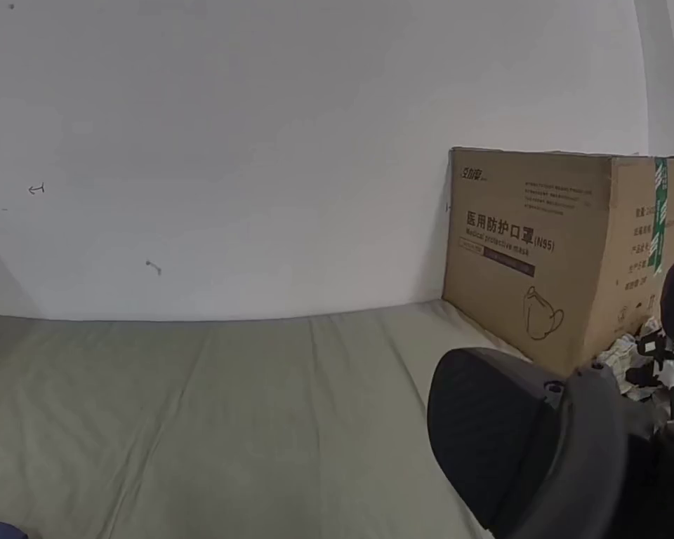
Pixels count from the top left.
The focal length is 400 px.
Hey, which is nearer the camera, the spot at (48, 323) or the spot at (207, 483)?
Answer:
The spot at (207, 483)
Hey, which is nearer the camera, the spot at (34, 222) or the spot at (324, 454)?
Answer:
The spot at (324, 454)
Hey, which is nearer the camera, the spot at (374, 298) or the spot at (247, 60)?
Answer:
The spot at (247, 60)
